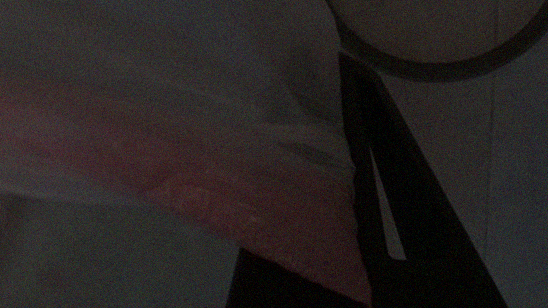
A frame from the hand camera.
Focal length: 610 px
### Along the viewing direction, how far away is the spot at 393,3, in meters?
0.597m

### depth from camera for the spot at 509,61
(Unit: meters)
0.587m

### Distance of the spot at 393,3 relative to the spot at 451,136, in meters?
0.161m

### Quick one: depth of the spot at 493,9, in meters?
0.580m

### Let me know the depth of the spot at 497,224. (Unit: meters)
0.695m

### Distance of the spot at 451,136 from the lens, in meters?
0.654m

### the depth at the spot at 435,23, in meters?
0.598m

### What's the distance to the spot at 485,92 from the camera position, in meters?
0.622m

